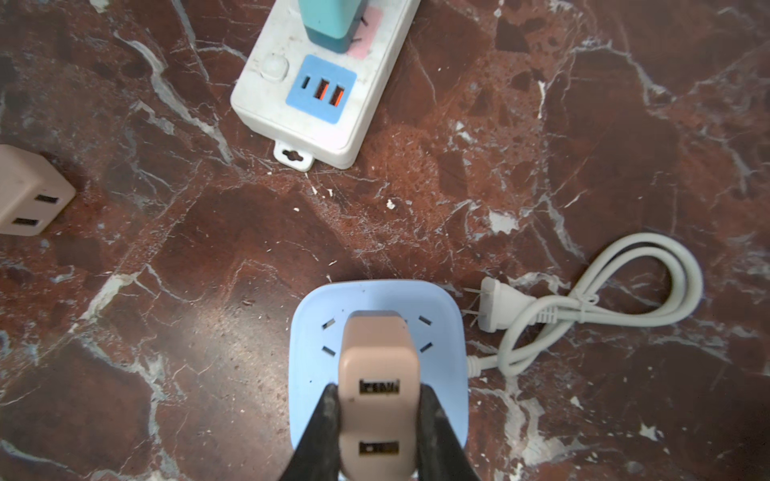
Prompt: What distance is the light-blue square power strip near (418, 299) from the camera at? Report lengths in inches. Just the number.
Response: 6.0

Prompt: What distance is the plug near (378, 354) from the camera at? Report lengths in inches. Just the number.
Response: 3.3

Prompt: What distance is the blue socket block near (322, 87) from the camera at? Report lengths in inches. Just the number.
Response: 6.6

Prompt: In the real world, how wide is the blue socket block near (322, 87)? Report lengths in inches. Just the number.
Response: 1.3

